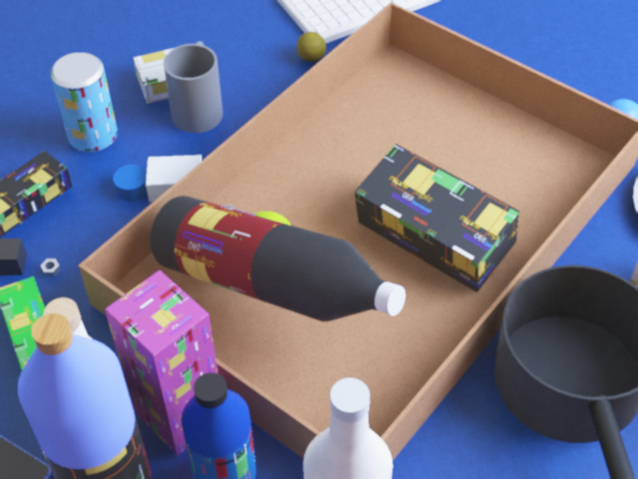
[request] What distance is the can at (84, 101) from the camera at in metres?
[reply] around 1.30 m
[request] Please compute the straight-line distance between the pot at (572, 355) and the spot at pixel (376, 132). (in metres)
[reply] around 0.42 m
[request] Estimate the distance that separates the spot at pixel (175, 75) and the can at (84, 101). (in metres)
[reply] around 0.14 m
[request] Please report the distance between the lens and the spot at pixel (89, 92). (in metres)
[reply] around 1.29 m
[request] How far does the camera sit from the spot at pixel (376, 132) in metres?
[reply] around 1.39 m
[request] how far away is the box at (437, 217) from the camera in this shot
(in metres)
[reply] around 1.20 m
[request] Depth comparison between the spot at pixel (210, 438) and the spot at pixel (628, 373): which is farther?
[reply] the spot at pixel (628, 373)
